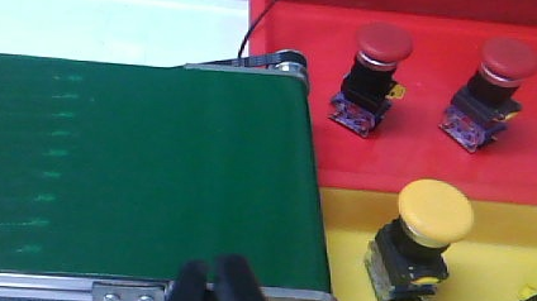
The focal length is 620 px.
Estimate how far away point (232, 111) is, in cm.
36.3
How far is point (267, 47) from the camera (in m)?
0.48
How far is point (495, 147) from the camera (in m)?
0.46
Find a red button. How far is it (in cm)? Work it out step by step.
Pixel: (384, 43)
Endpoints: (359, 43), (412, 43)
Size in pixels = 412 - 359 = 53 px
Actual size ≈ 3.4 cm
Distance = focal length · actual size / size in pixels = 620 · 3.4 / 53 = 39.8 cm
